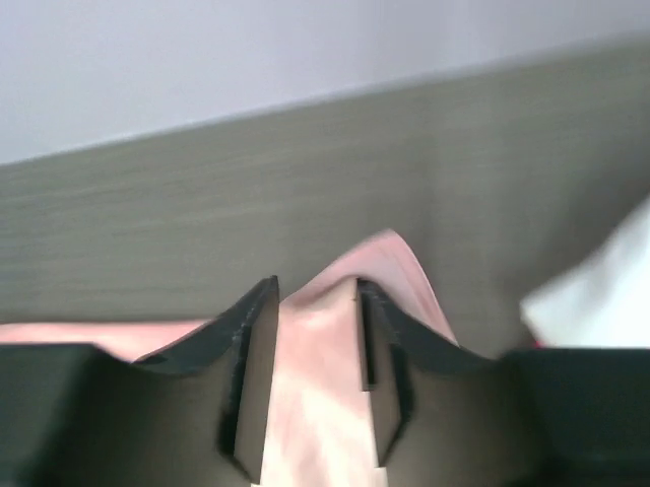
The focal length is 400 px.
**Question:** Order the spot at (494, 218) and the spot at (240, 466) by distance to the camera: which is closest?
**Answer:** spot at (240, 466)

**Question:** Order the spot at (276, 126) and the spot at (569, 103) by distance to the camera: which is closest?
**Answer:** spot at (569, 103)

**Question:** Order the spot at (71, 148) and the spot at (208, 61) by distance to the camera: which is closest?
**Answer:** spot at (208, 61)

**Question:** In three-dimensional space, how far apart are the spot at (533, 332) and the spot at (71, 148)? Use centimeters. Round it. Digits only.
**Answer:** 40

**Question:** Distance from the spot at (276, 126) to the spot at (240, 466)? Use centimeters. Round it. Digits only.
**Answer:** 24

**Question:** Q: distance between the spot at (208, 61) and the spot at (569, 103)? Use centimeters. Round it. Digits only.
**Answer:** 21

